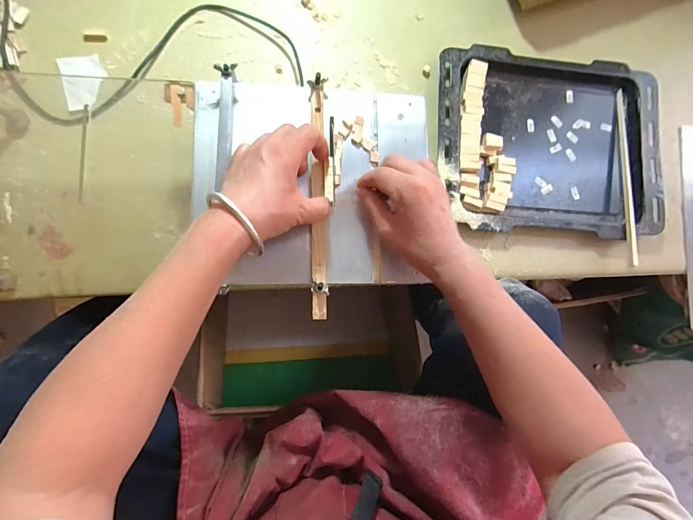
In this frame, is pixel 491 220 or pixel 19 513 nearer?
pixel 19 513

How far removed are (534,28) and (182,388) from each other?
776mm

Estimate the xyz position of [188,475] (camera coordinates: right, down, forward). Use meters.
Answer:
(-0.170, 0.232, 0.369)

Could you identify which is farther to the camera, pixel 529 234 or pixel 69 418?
pixel 529 234

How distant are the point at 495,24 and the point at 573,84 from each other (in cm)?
15.5

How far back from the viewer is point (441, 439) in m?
0.375

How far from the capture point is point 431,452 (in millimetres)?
368

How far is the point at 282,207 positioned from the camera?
0.307m

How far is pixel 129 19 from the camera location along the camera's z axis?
46.6 cm

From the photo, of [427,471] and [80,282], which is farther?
[80,282]

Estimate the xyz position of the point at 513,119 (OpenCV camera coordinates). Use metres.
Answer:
(0.255, -0.215, 0.525)

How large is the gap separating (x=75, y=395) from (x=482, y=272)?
330 millimetres

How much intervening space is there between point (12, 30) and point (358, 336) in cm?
71.9

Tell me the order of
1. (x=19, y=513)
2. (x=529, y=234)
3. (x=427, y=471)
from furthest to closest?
(x=529, y=234)
(x=427, y=471)
(x=19, y=513)

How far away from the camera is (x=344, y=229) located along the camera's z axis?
0.387 meters

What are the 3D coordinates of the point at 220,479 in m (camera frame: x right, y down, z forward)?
(-0.142, 0.246, 0.384)

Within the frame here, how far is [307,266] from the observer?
37.4cm

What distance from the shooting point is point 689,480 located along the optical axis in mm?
1190

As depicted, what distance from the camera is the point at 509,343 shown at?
0.304m

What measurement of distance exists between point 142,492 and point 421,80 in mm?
620

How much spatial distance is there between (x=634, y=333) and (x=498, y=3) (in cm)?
108.1

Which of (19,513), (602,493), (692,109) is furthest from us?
(692,109)

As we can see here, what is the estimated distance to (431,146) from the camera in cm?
48.9
